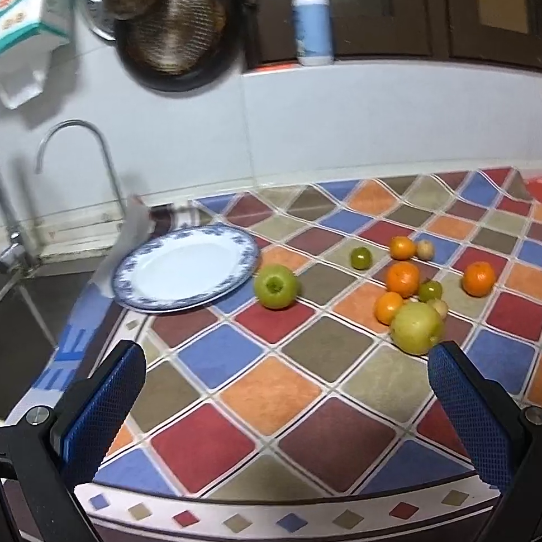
If this scene were split into depth-ordered layers for compositing, would the layer for the curved metal faucet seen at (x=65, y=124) sit above the layer for the small fruit seen at (x=403, y=278)?
No.
Under the rule 'ignore the curved metal faucet unless it is the nearer of it and the green apple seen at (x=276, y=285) to the lens', is the curved metal faucet ignored?
Yes.
Which way should the small fruit seen at (x=403, y=278) be pushed to move it toward the middle of the photo, left or right?
Left.
Using column numbers that increase to the right, is the column of the green apple the smaller number compared with the curved metal faucet?
No.
Which side of the green apple, right or left in the camera view, faces away from the small fruit seen at (x=403, y=278)?
Left.
Should the camera pan left to bring the curved metal faucet to the centre of the shot?
Yes.
